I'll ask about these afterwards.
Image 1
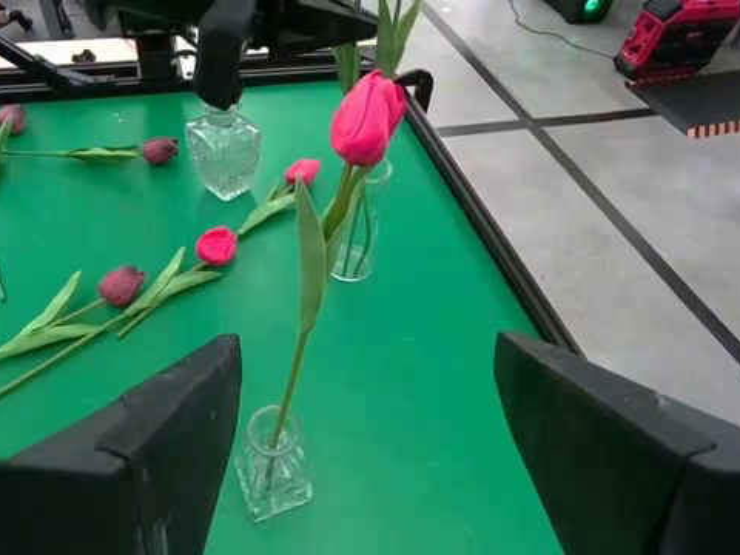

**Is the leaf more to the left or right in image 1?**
left

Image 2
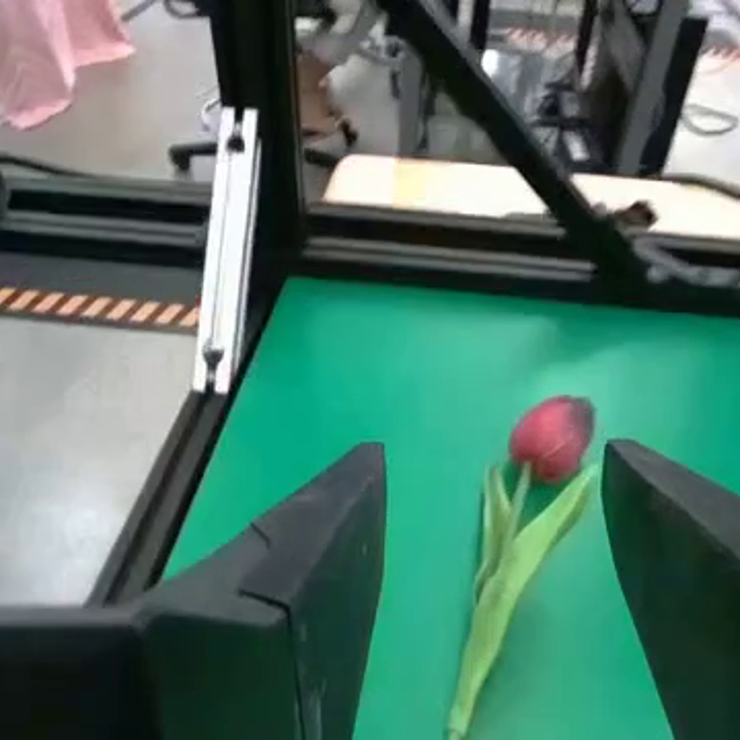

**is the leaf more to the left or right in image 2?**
right

